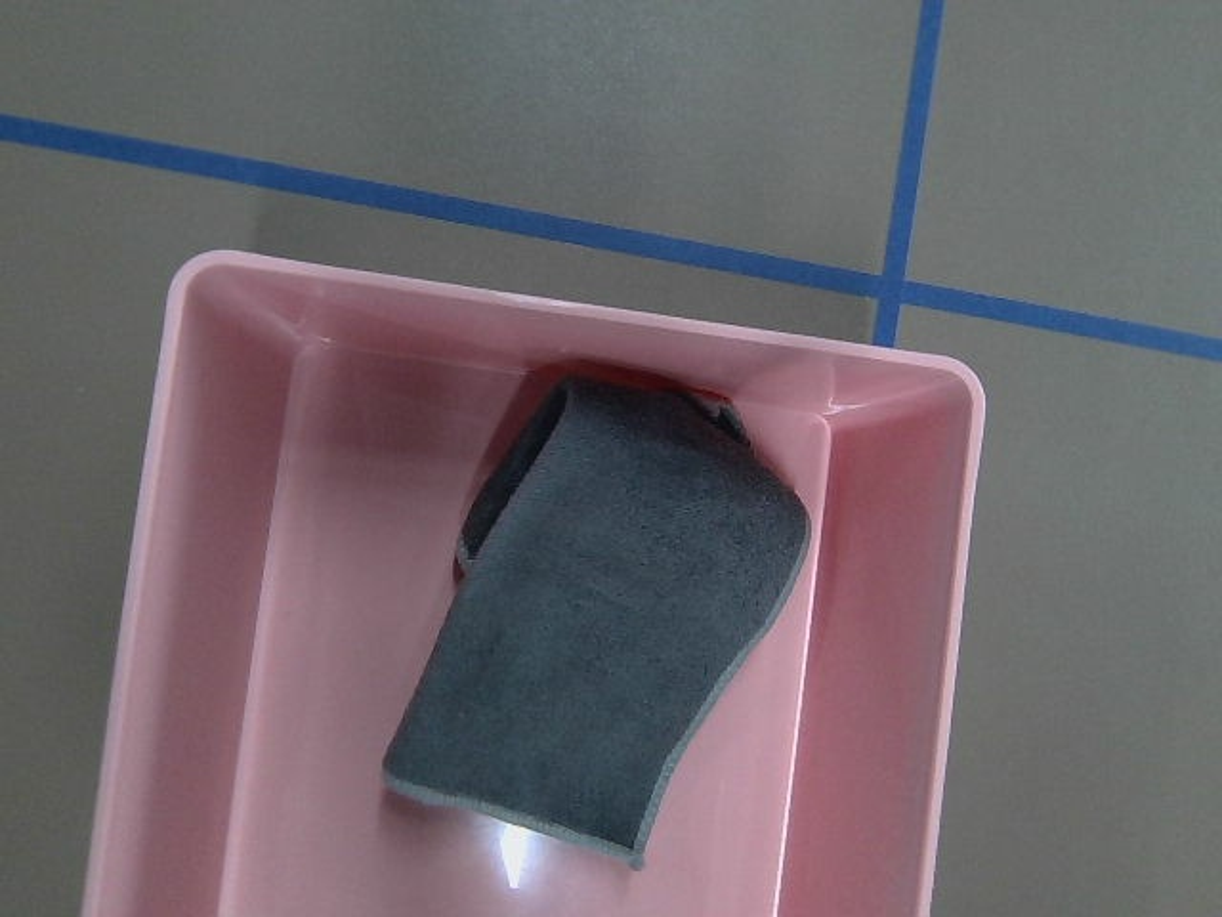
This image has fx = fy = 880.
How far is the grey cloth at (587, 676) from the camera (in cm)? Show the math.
Actual size ≈ 17.4 cm
Opposite edges: (535, 829), (685, 394)
Size in pixels = √((685 − 535)² + (829 − 394)²) = 460 px
Depth = focal length × actual size ÷ size in pixels = 880 × 17.4 ÷ 460 = 33.3 cm
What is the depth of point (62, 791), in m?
0.34
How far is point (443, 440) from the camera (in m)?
0.36
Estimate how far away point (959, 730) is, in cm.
38.3
